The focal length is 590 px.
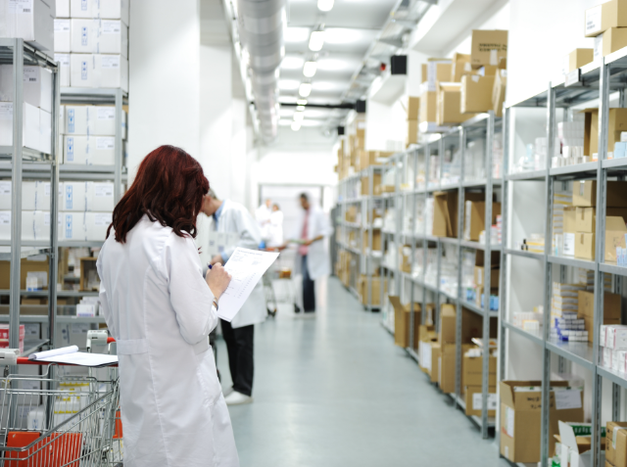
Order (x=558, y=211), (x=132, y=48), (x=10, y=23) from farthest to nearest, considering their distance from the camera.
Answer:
(x=132, y=48) > (x=558, y=211) > (x=10, y=23)

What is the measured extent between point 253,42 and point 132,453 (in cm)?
425

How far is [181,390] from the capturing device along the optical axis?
1.86 m

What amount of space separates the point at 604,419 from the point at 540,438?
454mm

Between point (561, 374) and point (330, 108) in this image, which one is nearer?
point (561, 374)

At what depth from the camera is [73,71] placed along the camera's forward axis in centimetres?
387

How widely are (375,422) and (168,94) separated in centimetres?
278

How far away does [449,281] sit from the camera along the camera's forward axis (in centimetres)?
501

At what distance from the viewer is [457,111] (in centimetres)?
464

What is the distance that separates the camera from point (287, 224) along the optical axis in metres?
19.9

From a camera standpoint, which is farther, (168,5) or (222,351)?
(222,351)

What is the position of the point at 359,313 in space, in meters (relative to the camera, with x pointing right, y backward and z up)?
(0.69, -8.92, -1.22)

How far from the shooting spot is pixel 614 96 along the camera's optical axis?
3.37 meters

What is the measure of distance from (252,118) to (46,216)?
10788 millimetres

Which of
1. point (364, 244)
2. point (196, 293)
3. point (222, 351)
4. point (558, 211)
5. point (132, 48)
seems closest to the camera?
point (196, 293)

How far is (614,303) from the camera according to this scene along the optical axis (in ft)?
9.75

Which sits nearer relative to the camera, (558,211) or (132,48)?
(558,211)

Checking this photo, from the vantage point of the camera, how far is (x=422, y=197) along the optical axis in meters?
6.68

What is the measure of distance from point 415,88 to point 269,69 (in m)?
2.17

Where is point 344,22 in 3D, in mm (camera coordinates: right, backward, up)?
(434, -8273, 2979)

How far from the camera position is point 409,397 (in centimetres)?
475

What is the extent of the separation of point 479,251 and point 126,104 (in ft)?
9.43

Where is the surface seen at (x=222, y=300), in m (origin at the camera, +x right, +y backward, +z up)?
(-0.35, -2.24, -0.25)
